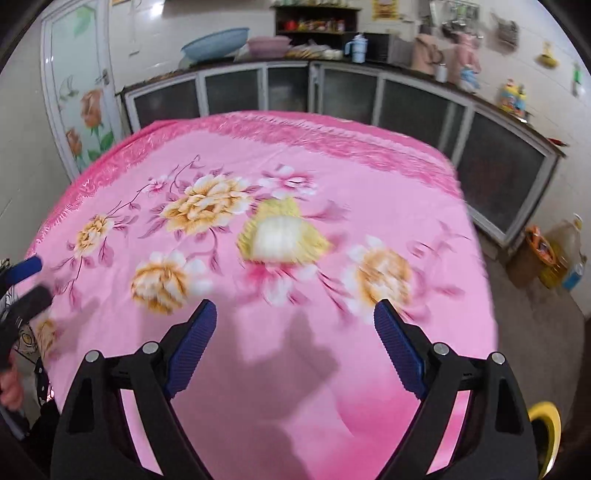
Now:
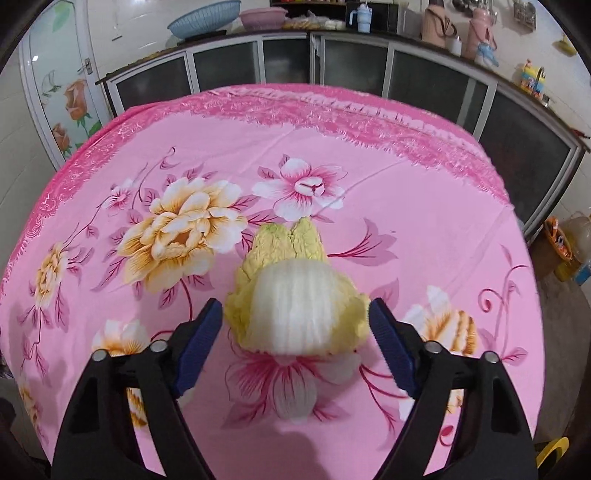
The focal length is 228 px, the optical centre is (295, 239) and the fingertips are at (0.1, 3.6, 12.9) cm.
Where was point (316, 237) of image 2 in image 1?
[296, 207]
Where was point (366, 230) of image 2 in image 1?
[329, 205]
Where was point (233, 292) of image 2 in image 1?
[243, 233]
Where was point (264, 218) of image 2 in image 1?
[264, 197]
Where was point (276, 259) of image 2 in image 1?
[270, 216]
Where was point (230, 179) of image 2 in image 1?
[243, 176]
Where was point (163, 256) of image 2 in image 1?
[197, 217]
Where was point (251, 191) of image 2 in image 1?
[257, 183]
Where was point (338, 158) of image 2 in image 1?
[317, 166]
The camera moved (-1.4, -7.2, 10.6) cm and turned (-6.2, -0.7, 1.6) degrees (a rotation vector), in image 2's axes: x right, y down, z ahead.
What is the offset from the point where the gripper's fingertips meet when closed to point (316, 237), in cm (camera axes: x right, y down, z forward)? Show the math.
Match in image 1: (296, 207)
Lens distortion: small
With the camera's turn undone = (296, 207) rotated by (6.2, 0.7, -1.6) degrees = (298, 181)
Parallax in y = 181 - 237 = -56 px
Pixels from centre = 181 - 239 = -58 px
Depth = (focal length · move down - pixels from centre · move ahead) / parallax = (228 · (-7.2) - (-58) · 10.6) / (-56) = (-1641.6 - (-614.8)) / (-56) = -1026.8 / (-56) = 18.3 cm
Right of the camera = (x - centre x) · depth / focal length = (316 - 295) · 18.3 / 228 = 1.7 cm
Down from the camera = (y - centre y) · depth / focal length = (237 - 239) · 18.3 / 228 = -0.2 cm
Offset = (right, down, depth) - fingertips = (1.7, -0.2, 18.3) - (0.1, 3.6, 12.9) = (1.6, -3.8, 5.4) cm
If I closed now, would that point be between the fingertips? no
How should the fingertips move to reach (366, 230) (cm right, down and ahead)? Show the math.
Match in image 1: (329, 205)
Lens distortion: small
With the camera's turn undone = (329, 205) rotated by (6.2, 0.7, -1.6) degrees = (331, 178)
Parallax in y = 178 - 230 = -52 px
Pixels from centre = 178 - 239 = -61 px
Depth = (focal length · move down - pixels from centre · move ahead) / parallax = (228 · (-7.2) - (-61) · 10.6) / (-52) = (-1641.6 - (-646.6)) / (-52) = -995 / (-52) = 19.1 cm
Right of the camera ≈ 6.1 cm
Down from the camera ≈ -0.8 cm
Offset = (right, down, depth) - fingertips = (6.1, -0.8, 19.1) - (0.1, 3.6, 12.9) = (6.0, -4.4, 6.2) cm
If I closed now, would that point be between the fingertips? no
